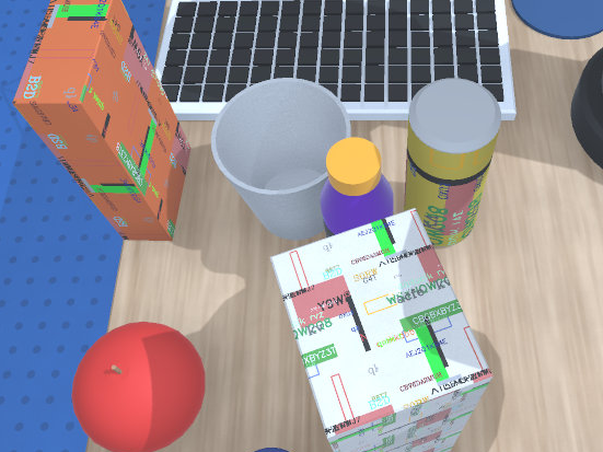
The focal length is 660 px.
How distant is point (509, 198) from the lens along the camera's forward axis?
0.487 metres

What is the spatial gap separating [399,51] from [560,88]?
0.447 ft

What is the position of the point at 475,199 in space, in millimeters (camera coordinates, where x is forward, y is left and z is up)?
(421, -113, 17)

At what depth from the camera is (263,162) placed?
495 mm

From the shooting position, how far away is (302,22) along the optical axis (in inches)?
22.27

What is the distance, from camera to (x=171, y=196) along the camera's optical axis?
496mm

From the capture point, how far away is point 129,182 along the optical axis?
424mm

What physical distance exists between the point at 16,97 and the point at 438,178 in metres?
0.239

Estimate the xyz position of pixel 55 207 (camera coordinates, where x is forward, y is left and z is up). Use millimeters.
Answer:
(1642, 600, 47)

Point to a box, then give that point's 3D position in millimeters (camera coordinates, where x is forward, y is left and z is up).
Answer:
(106,113), at (382, 112, 65)

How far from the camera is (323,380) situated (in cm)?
25.1

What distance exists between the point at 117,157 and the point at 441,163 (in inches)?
7.58

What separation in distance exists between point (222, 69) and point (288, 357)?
248 millimetres

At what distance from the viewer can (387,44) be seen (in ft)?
1.799

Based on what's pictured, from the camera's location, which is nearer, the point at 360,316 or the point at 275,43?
the point at 360,316

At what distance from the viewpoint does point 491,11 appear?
0.549 metres
